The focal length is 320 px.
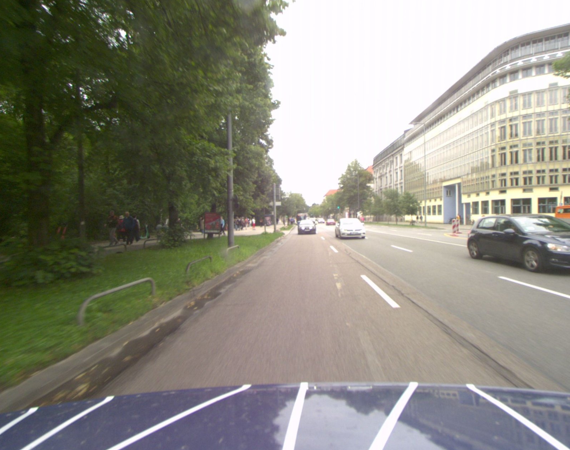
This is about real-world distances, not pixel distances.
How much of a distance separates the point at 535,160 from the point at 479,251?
38093 mm

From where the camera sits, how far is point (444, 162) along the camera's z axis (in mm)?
56008

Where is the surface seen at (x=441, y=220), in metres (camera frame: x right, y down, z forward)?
(29.18, -0.81, 58.32)

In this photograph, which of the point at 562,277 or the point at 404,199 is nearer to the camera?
the point at 562,277

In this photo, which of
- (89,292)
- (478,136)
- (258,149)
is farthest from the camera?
(478,136)

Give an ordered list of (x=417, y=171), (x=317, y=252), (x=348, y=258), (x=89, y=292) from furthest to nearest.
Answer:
(x=417, y=171), (x=317, y=252), (x=348, y=258), (x=89, y=292)

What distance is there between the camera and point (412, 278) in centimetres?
831

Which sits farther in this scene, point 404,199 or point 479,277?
point 404,199

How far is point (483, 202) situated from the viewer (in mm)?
44502

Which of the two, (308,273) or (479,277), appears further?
(308,273)

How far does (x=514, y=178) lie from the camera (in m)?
38.9

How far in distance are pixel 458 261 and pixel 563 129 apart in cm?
3815

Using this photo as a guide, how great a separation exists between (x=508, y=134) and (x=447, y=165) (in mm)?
16232

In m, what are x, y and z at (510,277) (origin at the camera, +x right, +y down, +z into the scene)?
(5.86, 1.37, 8.05)

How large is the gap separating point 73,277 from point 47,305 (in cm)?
113

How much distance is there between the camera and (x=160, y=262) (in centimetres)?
1114

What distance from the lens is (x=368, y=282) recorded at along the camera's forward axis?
321 inches

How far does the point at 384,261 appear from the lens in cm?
1187

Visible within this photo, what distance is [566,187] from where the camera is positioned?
3593 centimetres

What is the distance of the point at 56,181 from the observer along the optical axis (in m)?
7.18

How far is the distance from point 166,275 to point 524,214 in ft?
147

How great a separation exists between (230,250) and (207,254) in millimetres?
860

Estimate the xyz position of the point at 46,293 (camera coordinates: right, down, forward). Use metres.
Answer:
(-4.61, 1.33, 6.64)
